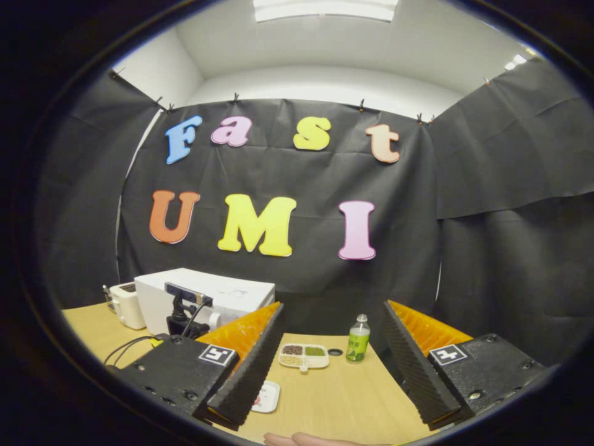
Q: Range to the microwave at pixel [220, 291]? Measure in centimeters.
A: Around 52.9 cm
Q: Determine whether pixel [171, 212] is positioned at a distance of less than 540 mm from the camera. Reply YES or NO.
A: NO
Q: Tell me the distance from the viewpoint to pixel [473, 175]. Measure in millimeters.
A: Around 554 mm
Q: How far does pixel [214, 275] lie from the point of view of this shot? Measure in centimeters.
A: Around 69.9 cm
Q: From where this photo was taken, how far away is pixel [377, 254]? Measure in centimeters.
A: Around 81.3 cm
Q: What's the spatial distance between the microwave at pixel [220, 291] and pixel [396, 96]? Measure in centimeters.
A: Around 185.6 cm
